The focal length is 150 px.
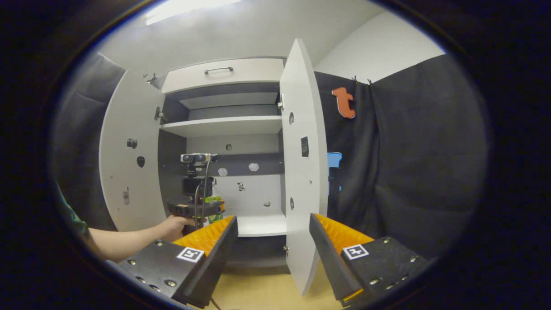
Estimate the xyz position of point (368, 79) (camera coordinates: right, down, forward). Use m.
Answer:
(0.886, -0.819, 0.991)

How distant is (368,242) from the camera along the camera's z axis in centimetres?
6.6

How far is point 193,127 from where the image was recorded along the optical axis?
479mm

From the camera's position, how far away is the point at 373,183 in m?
0.923

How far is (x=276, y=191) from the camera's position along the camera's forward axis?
735 mm

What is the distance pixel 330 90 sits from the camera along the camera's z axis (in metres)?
0.894

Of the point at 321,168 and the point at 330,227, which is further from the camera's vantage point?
the point at 321,168

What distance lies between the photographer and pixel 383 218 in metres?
0.791

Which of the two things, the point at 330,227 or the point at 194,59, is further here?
the point at 194,59

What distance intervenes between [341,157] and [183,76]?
1.019 meters

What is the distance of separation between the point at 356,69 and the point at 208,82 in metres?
1.501

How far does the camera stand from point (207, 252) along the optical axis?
6.9 cm

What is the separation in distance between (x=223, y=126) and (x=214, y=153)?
24.6cm

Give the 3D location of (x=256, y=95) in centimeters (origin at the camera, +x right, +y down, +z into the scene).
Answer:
(-8.3, -30.3, 59.3)

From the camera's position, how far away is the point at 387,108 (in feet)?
2.758

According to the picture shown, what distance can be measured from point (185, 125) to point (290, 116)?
14.78 inches

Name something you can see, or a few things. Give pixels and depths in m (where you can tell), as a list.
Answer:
- bar handle (217, 70): 0.444 m
- pale wooden tabletop (262, 293)

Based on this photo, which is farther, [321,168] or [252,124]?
[252,124]
